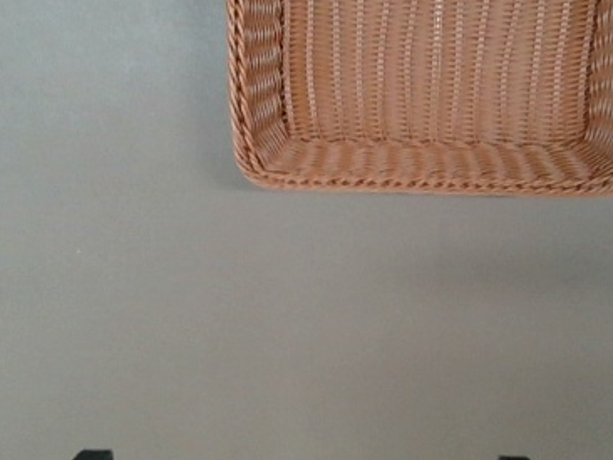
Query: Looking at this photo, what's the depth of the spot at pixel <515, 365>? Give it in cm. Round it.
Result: 63 cm
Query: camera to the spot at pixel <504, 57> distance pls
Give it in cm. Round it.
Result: 56 cm
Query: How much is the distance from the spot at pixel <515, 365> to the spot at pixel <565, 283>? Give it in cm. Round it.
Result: 10 cm
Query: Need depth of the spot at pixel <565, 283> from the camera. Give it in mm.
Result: 608 mm
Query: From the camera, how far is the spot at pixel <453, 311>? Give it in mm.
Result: 623 mm
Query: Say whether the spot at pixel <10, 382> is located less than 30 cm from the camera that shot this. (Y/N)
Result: N
